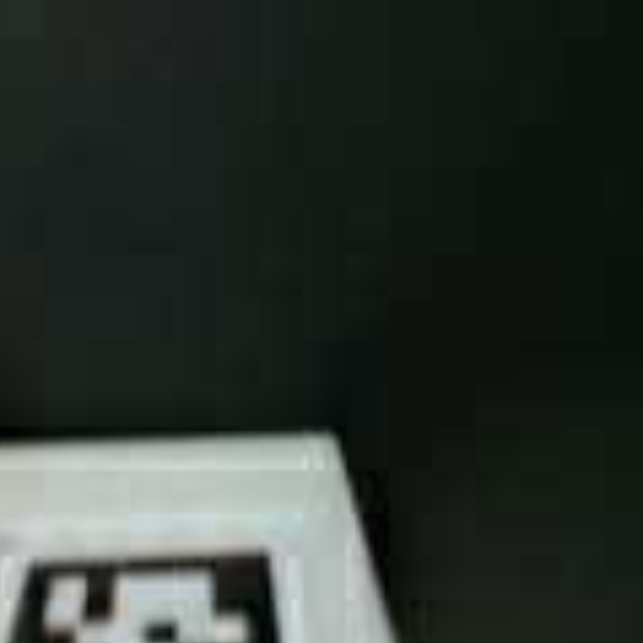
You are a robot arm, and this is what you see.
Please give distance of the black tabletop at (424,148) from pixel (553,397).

~2.1 cm

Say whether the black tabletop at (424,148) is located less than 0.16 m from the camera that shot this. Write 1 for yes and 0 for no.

1

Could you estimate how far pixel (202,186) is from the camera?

~8.5 cm

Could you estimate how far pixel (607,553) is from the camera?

~9.6 cm

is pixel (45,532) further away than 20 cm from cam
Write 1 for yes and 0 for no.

0

